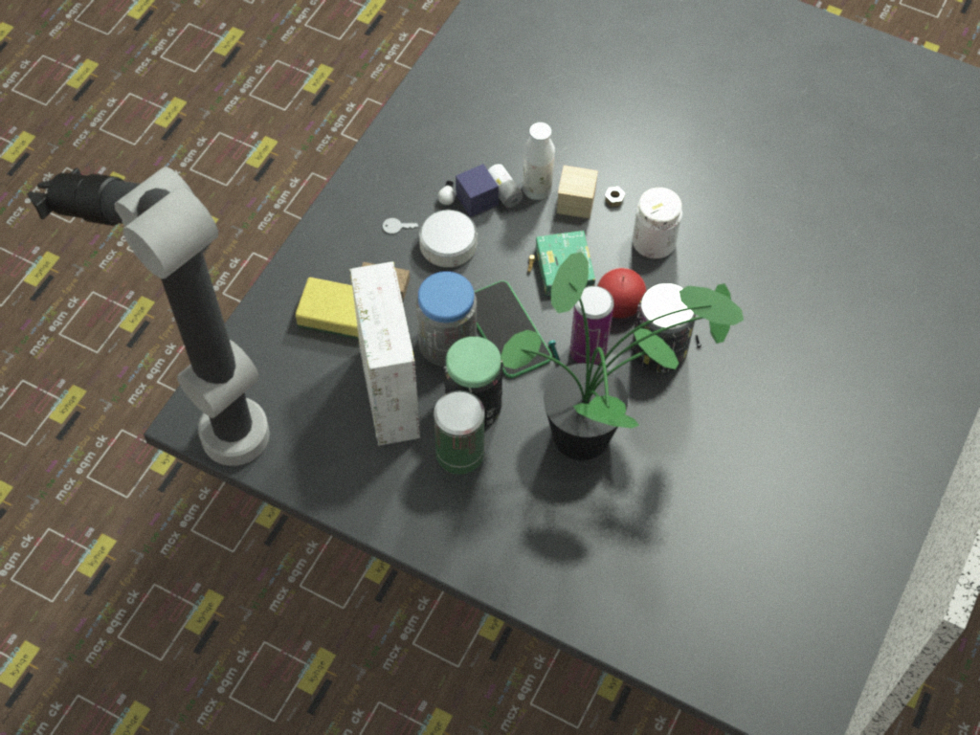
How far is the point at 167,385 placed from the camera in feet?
9.661

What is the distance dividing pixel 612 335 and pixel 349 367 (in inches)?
14.99

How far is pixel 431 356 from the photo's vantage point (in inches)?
83.71

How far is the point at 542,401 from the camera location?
211.7cm

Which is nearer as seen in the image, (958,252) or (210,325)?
(210,325)

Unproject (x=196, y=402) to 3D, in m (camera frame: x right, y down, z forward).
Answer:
(-0.379, 0.045, 1.949)

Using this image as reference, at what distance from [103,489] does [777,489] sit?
1.363 meters

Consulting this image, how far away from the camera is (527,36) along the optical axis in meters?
2.466

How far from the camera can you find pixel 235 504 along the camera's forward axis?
2.814m

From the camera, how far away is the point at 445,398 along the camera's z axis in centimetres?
197.8

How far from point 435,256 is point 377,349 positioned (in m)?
0.333

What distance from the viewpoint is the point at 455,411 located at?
1969mm

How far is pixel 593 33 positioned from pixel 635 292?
21.79 inches

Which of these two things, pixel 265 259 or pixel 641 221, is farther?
pixel 265 259

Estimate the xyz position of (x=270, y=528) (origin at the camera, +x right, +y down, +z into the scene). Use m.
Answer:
(-0.407, 0.299, 2.790)

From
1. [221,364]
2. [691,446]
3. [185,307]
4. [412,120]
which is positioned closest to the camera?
[185,307]

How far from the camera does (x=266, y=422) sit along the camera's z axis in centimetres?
206.1

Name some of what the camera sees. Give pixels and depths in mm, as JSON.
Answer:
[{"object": "jar", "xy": [657, 223], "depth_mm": 2166}, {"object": "bulb", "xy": [447, 193], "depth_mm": 2271}]
